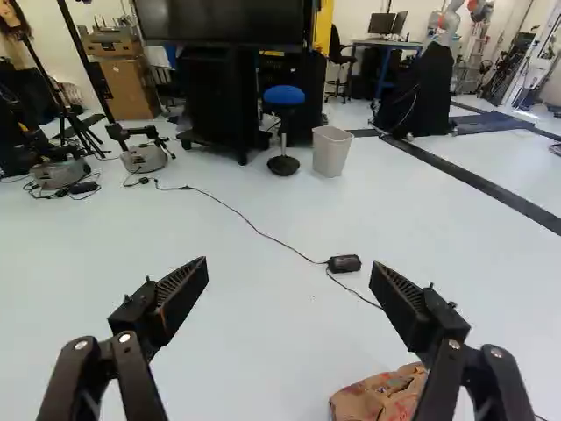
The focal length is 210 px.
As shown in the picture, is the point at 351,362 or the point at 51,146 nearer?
the point at 351,362

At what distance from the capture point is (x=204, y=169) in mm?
2048

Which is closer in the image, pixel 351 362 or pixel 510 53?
pixel 351 362

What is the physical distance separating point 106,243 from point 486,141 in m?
4.454

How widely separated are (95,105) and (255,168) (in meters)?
3.970

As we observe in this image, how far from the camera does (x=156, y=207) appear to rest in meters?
1.597

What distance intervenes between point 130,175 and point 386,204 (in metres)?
2.291

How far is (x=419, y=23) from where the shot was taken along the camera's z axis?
438.4cm

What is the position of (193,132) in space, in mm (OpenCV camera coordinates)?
(-974, -890, 2176)

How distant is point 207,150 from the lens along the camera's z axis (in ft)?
7.837

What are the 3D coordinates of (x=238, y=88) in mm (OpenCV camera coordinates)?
(-394, -1054, 1705)

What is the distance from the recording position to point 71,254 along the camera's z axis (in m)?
1.239

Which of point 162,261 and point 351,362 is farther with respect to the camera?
point 162,261

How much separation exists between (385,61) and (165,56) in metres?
3.579

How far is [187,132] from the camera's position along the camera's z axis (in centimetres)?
219.4

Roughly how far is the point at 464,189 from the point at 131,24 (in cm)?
420.6

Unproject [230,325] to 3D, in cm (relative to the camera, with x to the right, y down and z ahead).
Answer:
(-26.3, 49.6, 96.1)

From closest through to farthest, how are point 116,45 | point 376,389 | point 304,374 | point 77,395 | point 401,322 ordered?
point 77,395 < point 401,322 < point 376,389 < point 304,374 < point 116,45

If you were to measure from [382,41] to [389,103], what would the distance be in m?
1.359

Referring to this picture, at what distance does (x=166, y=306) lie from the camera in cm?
12.4

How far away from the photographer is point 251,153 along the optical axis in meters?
2.364

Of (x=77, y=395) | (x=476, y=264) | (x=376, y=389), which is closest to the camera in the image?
(x=77, y=395)

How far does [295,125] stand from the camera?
2.455 meters
